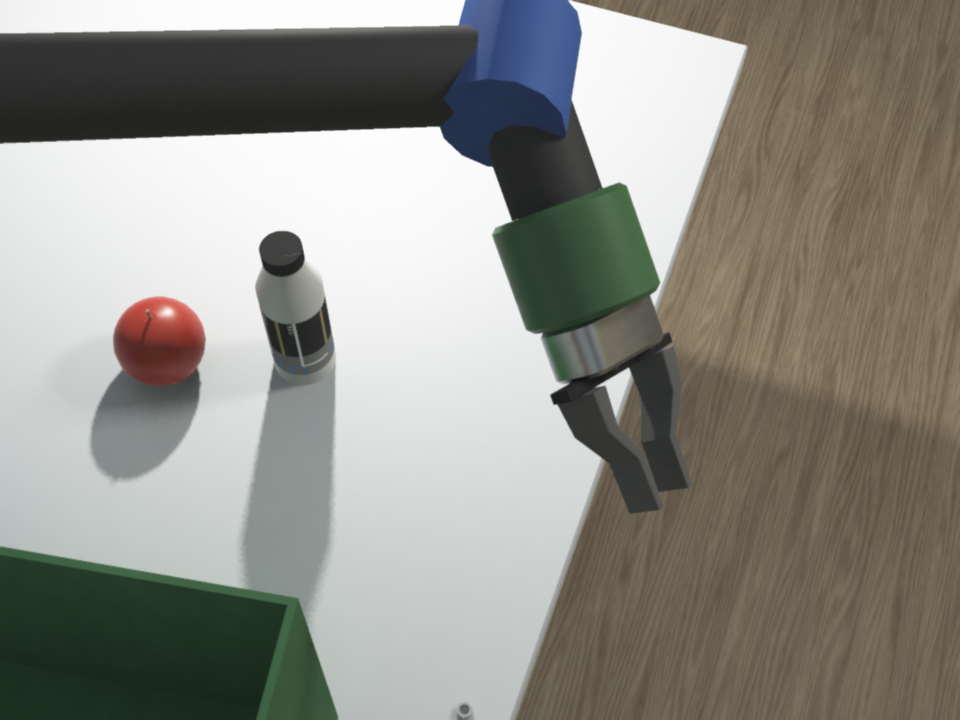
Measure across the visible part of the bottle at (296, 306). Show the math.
Real span ≈ 4.7 cm
Edges: (261, 314), (326, 300)
Apparent span = √((326 - 261)² + (314 - 300)²) = 66 px
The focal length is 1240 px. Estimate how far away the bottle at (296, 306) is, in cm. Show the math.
Distance from the camera = focal length · real span / apparent span = 1240 · 4.7 / 66 = 88.3 cm
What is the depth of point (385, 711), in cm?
82.7
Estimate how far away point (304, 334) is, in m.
0.900
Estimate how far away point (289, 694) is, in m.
0.653
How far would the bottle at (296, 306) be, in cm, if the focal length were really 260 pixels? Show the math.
Distance from the camera = focal length · real span / apparent span = 260 · 4.7 / 66 = 18.5 cm
